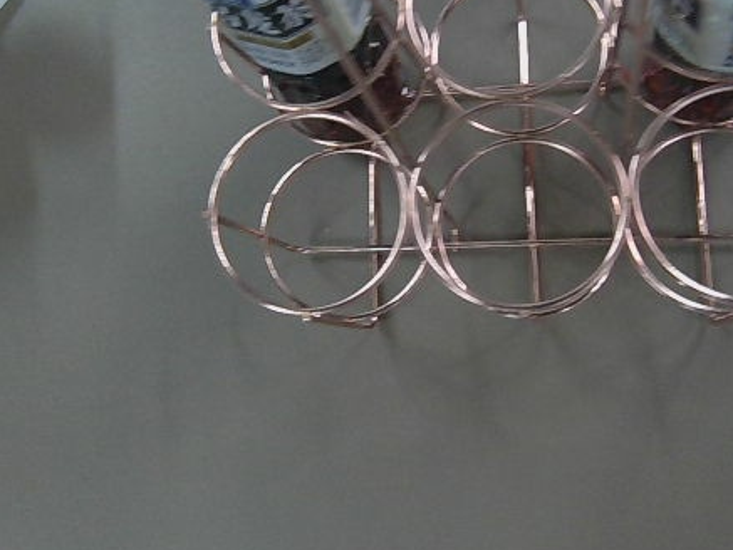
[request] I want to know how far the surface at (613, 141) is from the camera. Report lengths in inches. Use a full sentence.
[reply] The surface at (613, 141) is at a depth of 16.0 in.
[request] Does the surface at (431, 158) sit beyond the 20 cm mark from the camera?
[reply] Yes.
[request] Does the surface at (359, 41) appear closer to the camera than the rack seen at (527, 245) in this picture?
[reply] Yes.
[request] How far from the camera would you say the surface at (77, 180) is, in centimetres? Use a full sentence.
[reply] The camera is separated from the surface at (77, 180) by 48.8 cm.
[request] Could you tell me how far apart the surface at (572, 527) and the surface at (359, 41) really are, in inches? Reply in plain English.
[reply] Straight-line distance, the surface at (572, 527) to the surface at (359, 41): 10.2 in.
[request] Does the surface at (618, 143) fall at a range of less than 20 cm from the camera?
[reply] No.
